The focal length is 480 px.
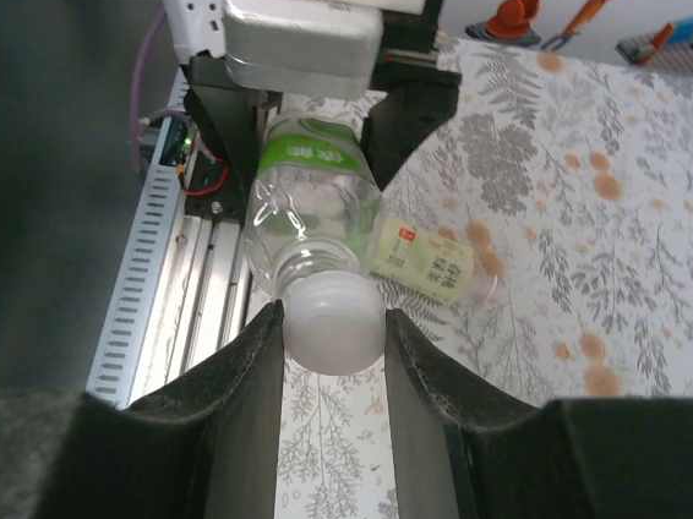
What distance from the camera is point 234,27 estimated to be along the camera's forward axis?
12.1 cm

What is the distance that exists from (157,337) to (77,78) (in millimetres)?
349

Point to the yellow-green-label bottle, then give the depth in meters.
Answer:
(429, 258), 0.479 meters

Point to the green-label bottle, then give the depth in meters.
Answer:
[310, 185], 0.193 meters

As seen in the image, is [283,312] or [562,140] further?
[562,140]

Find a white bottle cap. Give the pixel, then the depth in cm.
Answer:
[332, 320], 13.7 cm

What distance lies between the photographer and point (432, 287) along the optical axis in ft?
1.60

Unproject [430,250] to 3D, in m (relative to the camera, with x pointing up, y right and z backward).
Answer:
(0.009, 0.083, -0.481)

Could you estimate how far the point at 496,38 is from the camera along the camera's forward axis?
77.7cm

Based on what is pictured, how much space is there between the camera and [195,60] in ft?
0.58

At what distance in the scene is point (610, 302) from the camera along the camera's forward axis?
552 millimetres

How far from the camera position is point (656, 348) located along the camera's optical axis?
1.759 feet

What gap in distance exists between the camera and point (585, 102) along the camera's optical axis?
0.68m

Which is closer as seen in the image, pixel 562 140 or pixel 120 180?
pixel 120 180

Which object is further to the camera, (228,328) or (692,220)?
(692,220)

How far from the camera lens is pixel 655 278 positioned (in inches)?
22.63

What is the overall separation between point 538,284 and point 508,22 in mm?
450

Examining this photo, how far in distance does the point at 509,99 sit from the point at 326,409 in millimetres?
484

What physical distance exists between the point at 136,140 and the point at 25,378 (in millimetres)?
274

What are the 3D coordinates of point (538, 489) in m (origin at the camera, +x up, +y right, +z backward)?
(-0.021, 0.017, -0.044)
